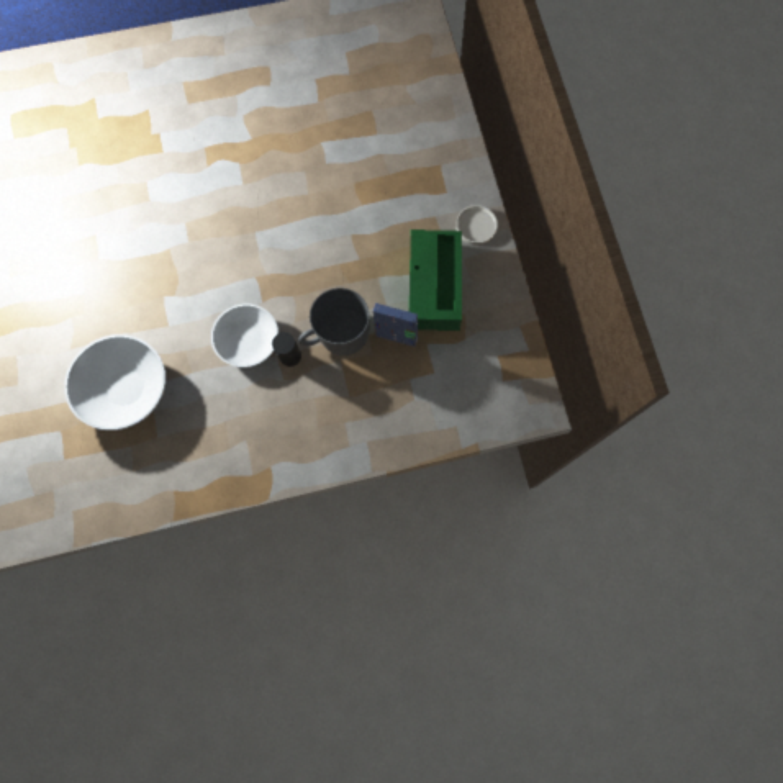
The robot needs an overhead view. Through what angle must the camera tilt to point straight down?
15 deg
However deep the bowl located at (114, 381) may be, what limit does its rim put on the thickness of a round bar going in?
15.1 cm
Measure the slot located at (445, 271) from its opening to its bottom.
2.4 cm
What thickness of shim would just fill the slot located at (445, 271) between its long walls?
2.9 cm
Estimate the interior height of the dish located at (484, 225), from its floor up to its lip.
0.9 cm
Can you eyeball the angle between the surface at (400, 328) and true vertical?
0 deg
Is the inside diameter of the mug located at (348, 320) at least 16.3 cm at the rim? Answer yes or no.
no
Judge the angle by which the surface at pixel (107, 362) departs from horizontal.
31 deg
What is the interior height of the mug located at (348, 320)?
7.4 cm
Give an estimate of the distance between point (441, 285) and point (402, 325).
13.1 cm
